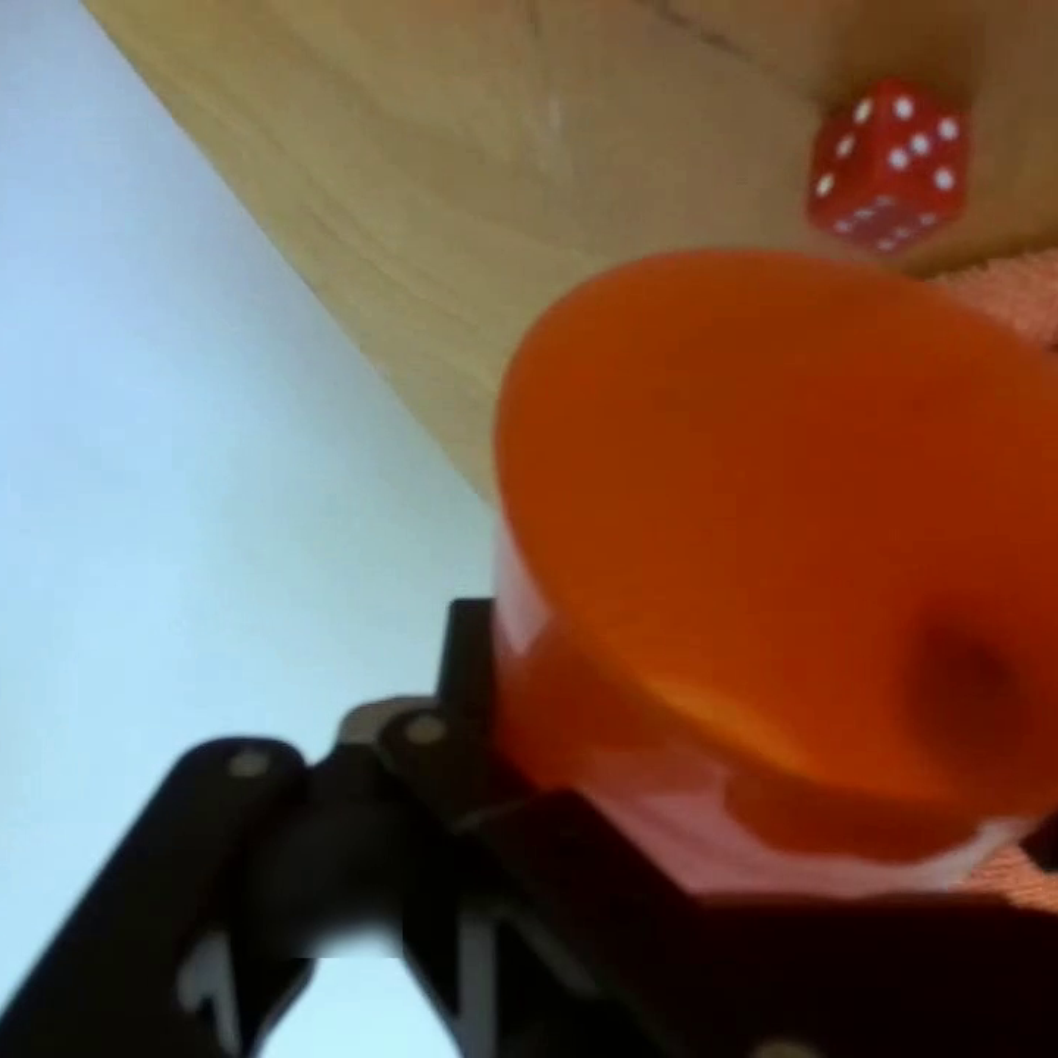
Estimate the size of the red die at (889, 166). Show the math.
True span: about 2.1 cm
Opposite edges: (880, 250), (900, 81)
Apparent span = sqrt((900 - 880)^2 + (250 - 81)^2) = 170 px
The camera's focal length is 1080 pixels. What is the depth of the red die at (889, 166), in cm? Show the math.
Distance = focal length * true span / apparent span = 1080 * 2.1 / 170 = 13.3 cm
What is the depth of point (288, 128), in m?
0.176
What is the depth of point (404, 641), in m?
0.511
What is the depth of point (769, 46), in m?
0.139
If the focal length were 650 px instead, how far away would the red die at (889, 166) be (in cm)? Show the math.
Distance = focal length * true span / apparent span = 650 * 2.1 / 170 = 8.0 cm
